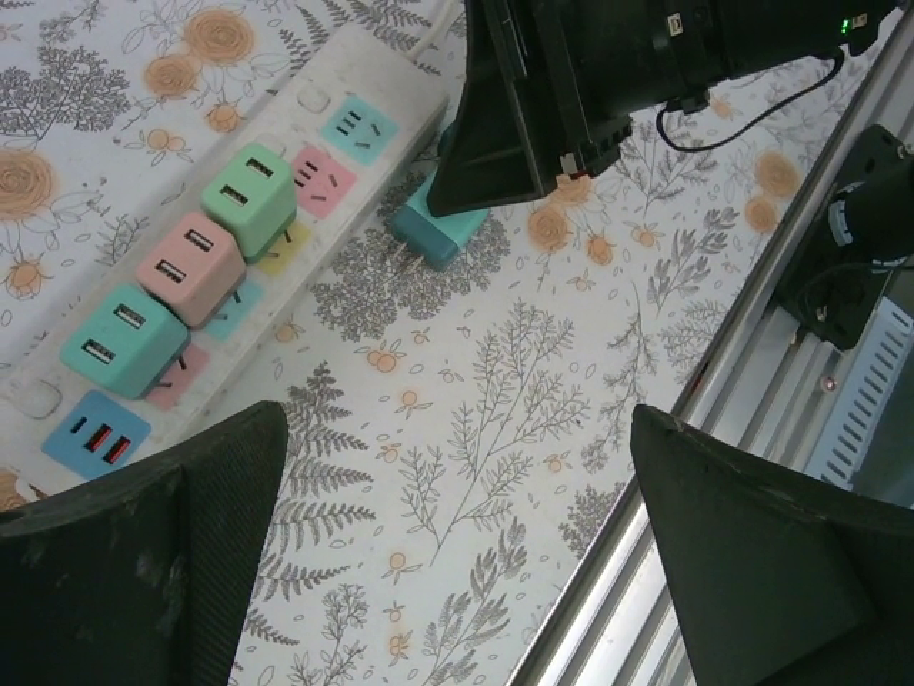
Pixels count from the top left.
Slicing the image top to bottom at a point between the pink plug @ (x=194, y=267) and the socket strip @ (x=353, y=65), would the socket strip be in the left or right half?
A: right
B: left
A
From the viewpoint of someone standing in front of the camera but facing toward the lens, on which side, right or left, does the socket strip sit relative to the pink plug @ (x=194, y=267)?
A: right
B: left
B
